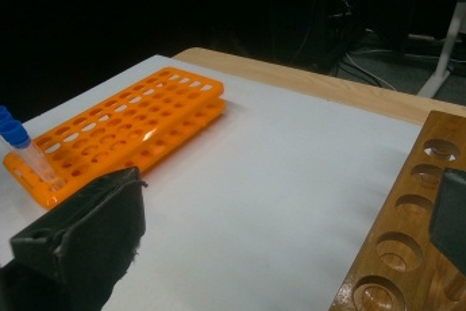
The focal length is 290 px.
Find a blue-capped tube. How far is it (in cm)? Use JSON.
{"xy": [11, 130], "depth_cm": 22.8}
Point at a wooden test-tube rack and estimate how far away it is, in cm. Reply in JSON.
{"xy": [388, 294], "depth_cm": 13.8}
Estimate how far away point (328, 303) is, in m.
0.22
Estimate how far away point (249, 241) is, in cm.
26.3
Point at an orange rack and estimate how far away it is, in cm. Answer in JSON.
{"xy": [130, 130], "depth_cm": 33.2}
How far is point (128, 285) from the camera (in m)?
0.25
